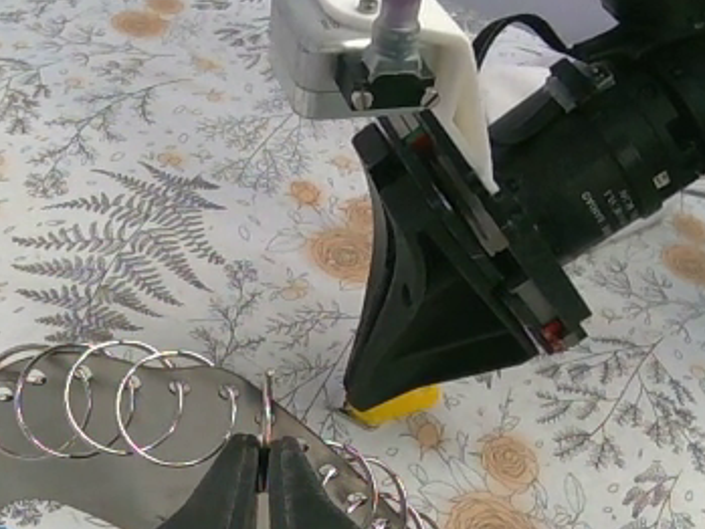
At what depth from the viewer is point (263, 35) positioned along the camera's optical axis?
1.957 ft

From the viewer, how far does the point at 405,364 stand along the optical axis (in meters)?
0.315

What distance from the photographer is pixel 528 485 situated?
0.340 meters

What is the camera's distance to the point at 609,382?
40.0 centimetres

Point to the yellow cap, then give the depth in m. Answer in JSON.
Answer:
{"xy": [396, 402], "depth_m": 0.350}

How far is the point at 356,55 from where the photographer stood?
0.692 ft

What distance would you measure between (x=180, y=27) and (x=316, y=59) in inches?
15.83

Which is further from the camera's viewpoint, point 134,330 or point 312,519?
point 134,330

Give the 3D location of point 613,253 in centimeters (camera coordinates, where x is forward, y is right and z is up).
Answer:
(48.7, 15.4, 0.5)

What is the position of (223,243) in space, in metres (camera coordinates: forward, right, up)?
(0.411, -0.068, 0.011)

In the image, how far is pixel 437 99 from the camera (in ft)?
0.750

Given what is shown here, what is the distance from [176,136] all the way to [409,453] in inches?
9.68

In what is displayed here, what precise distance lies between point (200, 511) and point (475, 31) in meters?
0.641

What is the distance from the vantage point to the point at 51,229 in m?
0.388

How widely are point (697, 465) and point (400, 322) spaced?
0.586 feet

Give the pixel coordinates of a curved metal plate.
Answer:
(136,491)

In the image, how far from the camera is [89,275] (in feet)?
1.214

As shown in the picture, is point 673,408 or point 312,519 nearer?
point 312,519

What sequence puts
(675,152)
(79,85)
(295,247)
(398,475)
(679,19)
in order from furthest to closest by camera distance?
(79,85)
(295,247)
(398,475)
(675,152)
(679,19)

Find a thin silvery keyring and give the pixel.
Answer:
(267, 398)
